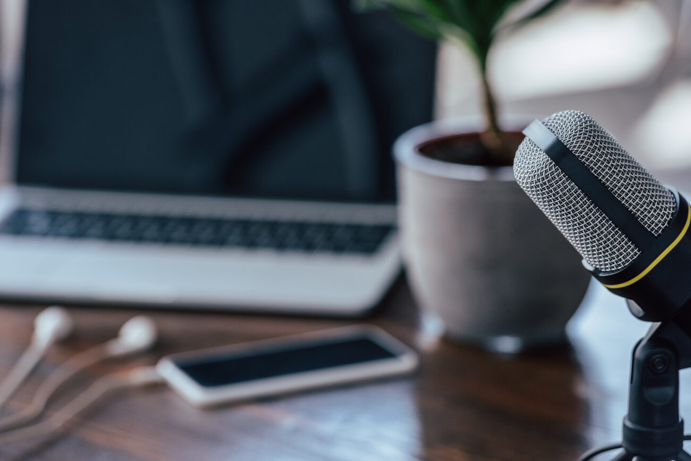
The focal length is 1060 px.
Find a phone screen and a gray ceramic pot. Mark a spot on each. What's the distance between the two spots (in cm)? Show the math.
Phone screen: pixel (283, 359), depth ≈ 58.1 cm
Gray ceramic pot: pixel (483, 247), depth ≈ 55.9 cm
Gap in the image plane ≈ 12.3 cm
Depth gap = 58.1 − 55.9 = 2.2 cm
Total distance = √(gap in the image plane² + depth gap²) = √(12.3² + 2.2²) = 12.5 cm
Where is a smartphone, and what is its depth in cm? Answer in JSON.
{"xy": [287, 364], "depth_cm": 57.5}
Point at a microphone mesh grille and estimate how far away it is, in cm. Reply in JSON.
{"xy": [578, 204], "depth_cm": 42.0}
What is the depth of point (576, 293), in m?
0.57
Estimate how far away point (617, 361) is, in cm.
57.4
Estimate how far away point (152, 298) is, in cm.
65.2
